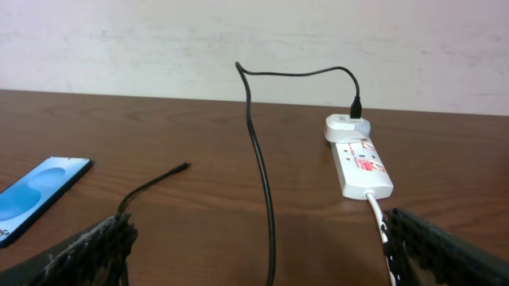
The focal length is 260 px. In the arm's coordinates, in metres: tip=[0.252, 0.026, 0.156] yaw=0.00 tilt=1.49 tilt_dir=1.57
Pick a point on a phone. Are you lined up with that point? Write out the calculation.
Phone: at (33, 194)
Spot straight below the gripper: below the image
Error right in the image ≈ -0.289 m
Error up in the image ≈ 0.190 m
Image right, in the arm's axes = (cos(yaw), sin(yaw)) = (cos(0.00), sin(0.00)) = (1.000, 0.000)
Image up, in the arm's axes = (-sin(yaw), cos(yaw)) = (0.000, 1.000)
Move = error right * image right + error up * image up = -0.289 * (1.000, 0.000) + 0.190 * (0.000, 1.000) = (-0.289, 0.190) m
New position = tip + move = (0.252, 0.026) + (-0.289, 0.190) = (-0.037, 0.216) m
Distance to move = sqrt((-0.289)^2 + 0.190^2) = 0.346 m
Lined up (within 0.02 m)? 0.346 >= 0.02, so no
